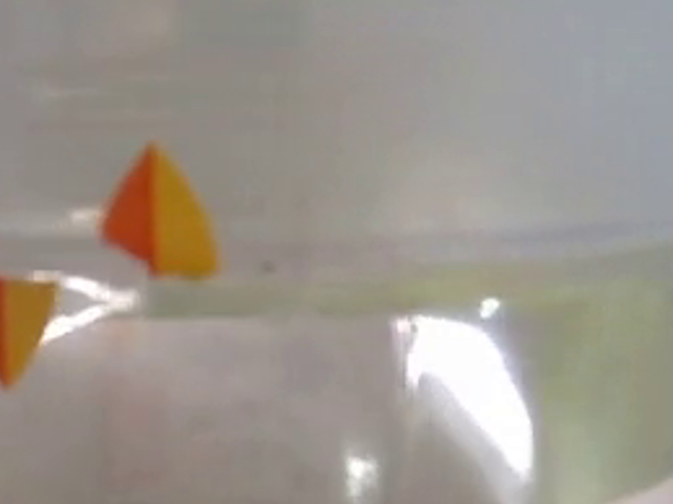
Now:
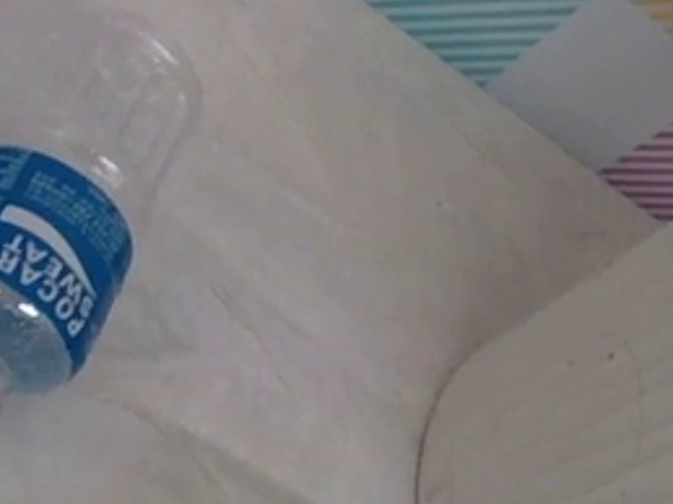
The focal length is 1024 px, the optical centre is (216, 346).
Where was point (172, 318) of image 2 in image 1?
out of view
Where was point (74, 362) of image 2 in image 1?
out of view
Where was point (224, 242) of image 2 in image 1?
out of view
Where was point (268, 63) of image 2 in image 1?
out of view
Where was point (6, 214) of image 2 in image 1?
out of view
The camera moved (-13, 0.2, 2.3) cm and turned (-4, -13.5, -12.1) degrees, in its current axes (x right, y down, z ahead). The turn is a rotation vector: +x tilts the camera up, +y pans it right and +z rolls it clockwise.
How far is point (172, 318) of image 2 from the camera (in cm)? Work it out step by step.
Match in image 1: out of view, so can't triangulate
Depth ≈ 37.3 cm
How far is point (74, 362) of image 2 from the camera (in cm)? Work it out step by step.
Match in image 1: out of view, so can't triangulate
Depth ≈ 29.0 cm
